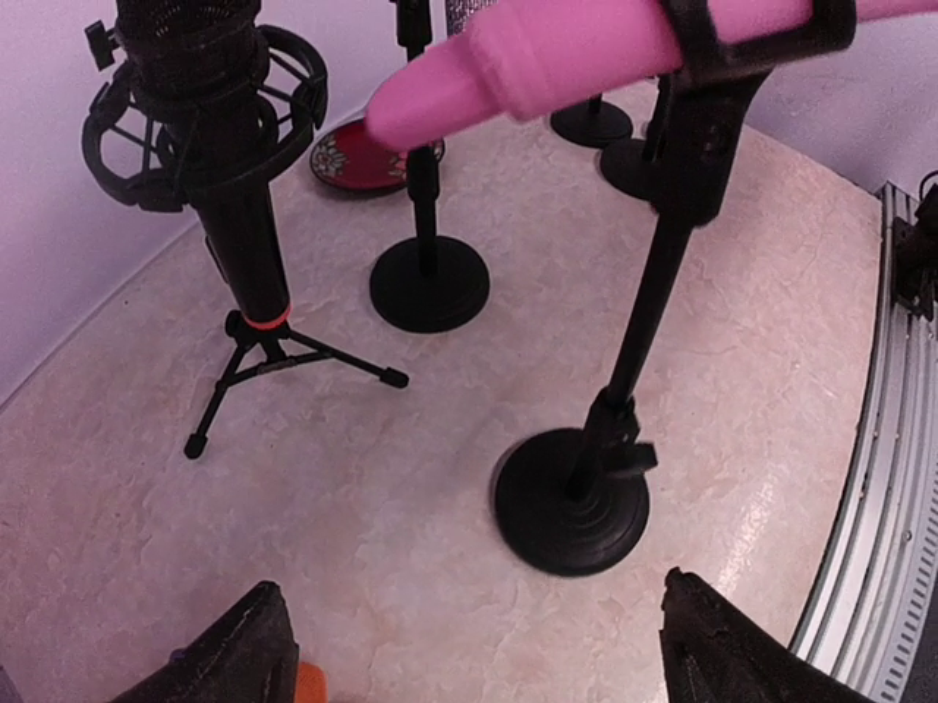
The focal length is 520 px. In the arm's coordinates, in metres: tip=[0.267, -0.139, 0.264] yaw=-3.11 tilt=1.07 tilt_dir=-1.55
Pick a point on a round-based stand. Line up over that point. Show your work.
Round-based stand: pixel (636, 340)
Going straight down, the gripper lands at: (472, 651)
Gap right in the picture: about 0.065 m
Gap up in the picture: about 0.103 m
Picture right, in the arm's axes = (cos(yaw), sin(yaw)) = (cos(-3.11), sin(-3.11)) = (-1.000, -0.032)
Picture up, in the arm's axes = (-sin(yaw), cos(yaw)) = (0.032, -1.000)
Move = gap right * picture right + gap up * picture up = 0.065 * (-1.000, -0.032) + 0.103 * (0.032, -1.000) = (-0.062, -0.105) m
Target = tip + move = (0.267, -0.139) + (-0.062, -0.105) = (0.205, -0.244) m
Length of the move = sqrt((-0.062)^2 + (-0.105)^2) = 0.122 m
Lined up before moving (within 0.02 m)? 0.122 >= 0.02, so no
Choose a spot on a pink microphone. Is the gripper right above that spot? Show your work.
Pink microphone: pixel (543, 59)
Going straight down, the gripper lands at: (472, 651)
Gap right in the picture: about 0.016 m
Gap up in the picture: about 0.102 m
Picture right, in the arm's axes = (cos(yaw), sin(yaw)) = (cos(-3.11), sin(-3.11)) = (-1.000, -0.032)
Picture up, in the arm's axes = (-sin(yaw), cos(yaw)) = (0.032, -1.000)
Move = gap right * picture right + gap up * picture up = 0.016 * (-1.000, -0.032) + 0.102 * (0.032, -1.000) = (-0.013, -0.103) m
Target = tip + move = (0.267, -0.139) + (-0.013, -0.103) = (0.254, -0.242) m
Length of the move = sqrt((-0.013)^2 + (-0.103)^2) = 0.104 m
Lined up (within 0.02 m)? 0.104 >= 0.02, so no
